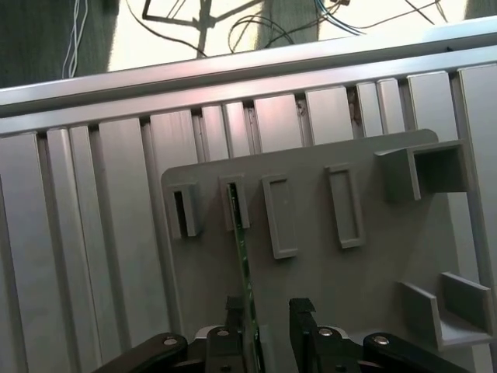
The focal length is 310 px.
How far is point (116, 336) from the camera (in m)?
0.230
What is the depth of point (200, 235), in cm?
22.4
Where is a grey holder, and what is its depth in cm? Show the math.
Location: (460, 318)
Edge pixels: (404, 319), (491, 302)
Apparent span = sqrt((491 - 404)**2 + (319 - 302)**2) = 89 px
Real span ~ 5.4 cm
Depth = focal length * real span / apparent span = 310 * 5.4 / 89 = 18.8 cm
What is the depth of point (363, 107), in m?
0.232
